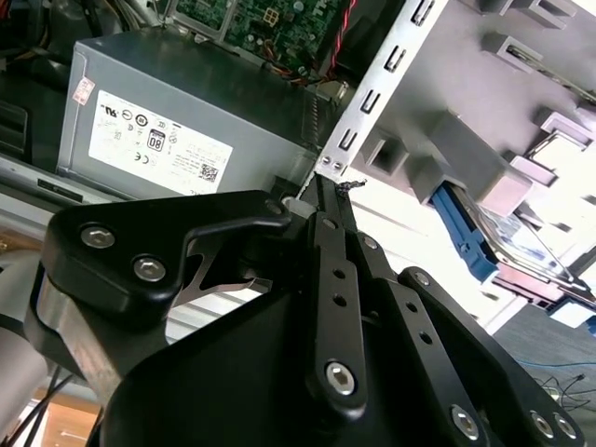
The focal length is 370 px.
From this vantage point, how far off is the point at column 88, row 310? about 7.1 cm
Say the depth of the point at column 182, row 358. about 6.3 cm
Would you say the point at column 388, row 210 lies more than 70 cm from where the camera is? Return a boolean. false
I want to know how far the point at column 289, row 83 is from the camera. about 32.4 cm
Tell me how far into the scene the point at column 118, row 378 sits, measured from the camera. about 6.3 cm
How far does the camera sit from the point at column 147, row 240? about 8.0 cm
